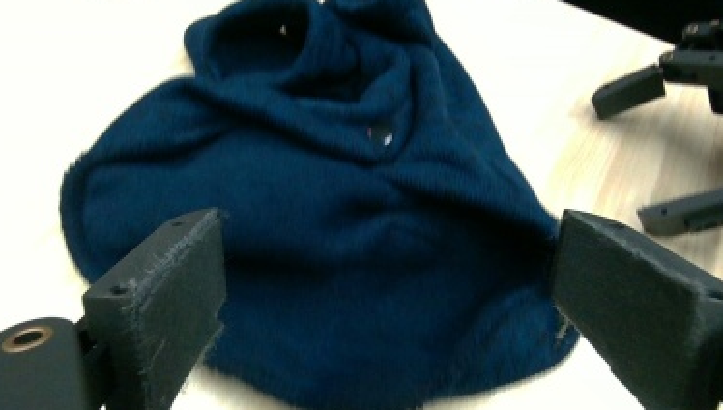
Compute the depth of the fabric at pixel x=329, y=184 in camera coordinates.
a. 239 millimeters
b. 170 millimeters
b
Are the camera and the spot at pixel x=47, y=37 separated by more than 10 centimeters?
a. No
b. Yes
b
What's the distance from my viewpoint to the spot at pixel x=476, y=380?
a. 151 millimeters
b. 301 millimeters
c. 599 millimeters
a
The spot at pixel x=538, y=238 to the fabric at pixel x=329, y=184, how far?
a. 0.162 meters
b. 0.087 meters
b
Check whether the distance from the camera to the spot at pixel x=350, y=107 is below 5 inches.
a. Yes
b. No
b
